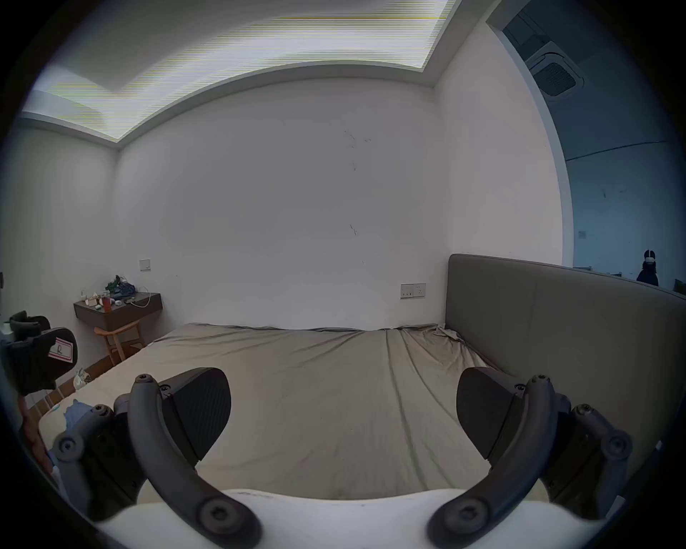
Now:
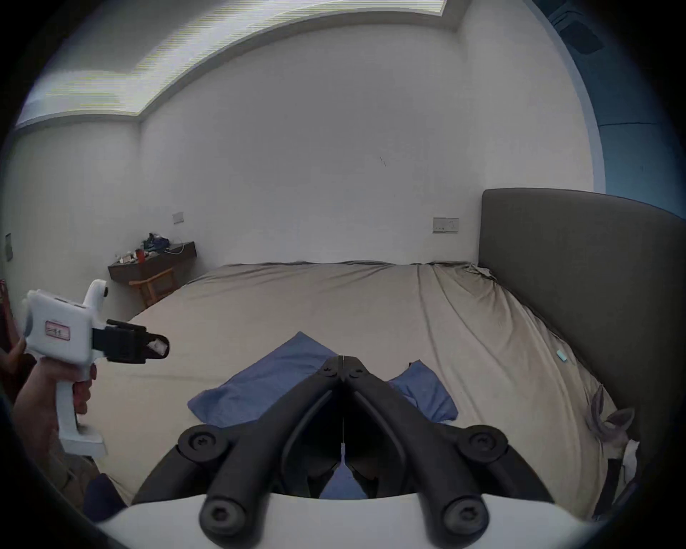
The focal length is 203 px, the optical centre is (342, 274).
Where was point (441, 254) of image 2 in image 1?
[408, 319]
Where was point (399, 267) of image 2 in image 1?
[369, 334]
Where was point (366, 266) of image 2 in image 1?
[335, 333]
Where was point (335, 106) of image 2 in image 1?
[309, 169]
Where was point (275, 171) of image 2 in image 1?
[245, 232]
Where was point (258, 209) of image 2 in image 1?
[226, 270]
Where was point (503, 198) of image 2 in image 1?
[470, 266]
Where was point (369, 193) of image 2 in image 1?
[339, 262]
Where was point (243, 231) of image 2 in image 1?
[210, 291]
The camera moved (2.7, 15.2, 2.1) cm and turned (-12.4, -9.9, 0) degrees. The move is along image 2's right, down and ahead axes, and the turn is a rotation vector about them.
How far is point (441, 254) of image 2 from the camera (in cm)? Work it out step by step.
Same point in image 1: (408, 319)
Lens distortion: too large to triangulate
Depth by eye ≈ 124.6 cm
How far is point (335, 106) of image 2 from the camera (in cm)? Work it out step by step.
Same point in image 1: (309, 169)
Lens distortion: too large to triangulate
Depth by eye ≈ 100.5 cm
